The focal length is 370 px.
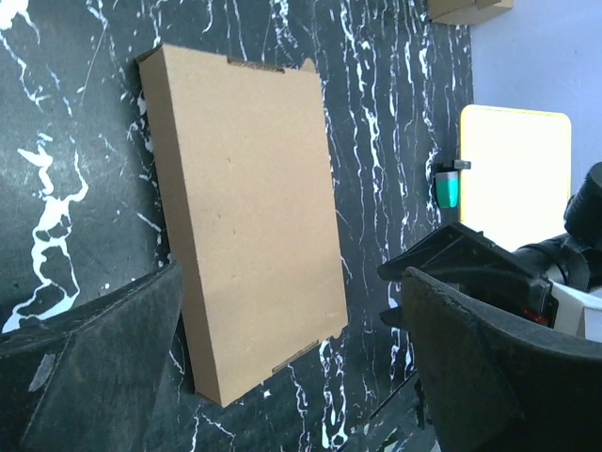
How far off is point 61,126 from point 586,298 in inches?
13.32

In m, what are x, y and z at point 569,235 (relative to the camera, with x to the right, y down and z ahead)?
(0.241, 0.006, 0.318)

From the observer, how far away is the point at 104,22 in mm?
192

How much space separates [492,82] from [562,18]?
136 mm

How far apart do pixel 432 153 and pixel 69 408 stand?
21.19 inches

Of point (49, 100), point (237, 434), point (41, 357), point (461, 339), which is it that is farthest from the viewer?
point (237, 434)

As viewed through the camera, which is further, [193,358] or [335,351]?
[335,351]

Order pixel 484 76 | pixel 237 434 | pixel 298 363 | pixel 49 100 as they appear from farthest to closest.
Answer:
pixel 484 76
pixel 298 363
pixel 237 434
pixel 49 100

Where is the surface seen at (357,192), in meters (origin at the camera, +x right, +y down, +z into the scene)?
(0.065, -0.037, 0.379)

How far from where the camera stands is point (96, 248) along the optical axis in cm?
18.9

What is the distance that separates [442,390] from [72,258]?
173mm

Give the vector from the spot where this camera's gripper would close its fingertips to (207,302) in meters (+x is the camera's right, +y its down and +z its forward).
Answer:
(-0.046, 0.022, 0.053)

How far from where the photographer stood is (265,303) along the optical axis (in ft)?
0.77

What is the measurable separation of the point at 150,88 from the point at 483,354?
0.20 metres

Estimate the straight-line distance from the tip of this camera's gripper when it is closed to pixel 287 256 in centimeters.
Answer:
10.0

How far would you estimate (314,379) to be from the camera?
324 millimetres

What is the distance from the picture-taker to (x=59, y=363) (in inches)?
2.84

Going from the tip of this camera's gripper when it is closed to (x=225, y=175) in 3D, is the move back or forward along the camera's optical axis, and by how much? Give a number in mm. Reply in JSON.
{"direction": "forward", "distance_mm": 62}

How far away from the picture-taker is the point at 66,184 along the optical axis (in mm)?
179

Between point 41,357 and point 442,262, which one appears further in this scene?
point 442,262

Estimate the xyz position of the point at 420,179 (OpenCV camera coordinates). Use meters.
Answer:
(0.173, -0.067, 0.501)

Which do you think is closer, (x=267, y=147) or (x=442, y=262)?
(x=267, y=147)

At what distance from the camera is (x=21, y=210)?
165mm

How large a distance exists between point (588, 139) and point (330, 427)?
0.65m

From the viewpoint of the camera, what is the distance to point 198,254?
199 millimetres

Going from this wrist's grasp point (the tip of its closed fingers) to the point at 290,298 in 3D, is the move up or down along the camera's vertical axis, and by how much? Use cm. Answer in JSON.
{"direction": "down", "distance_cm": 2.9}

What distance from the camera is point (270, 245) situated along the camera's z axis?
0.24 meters
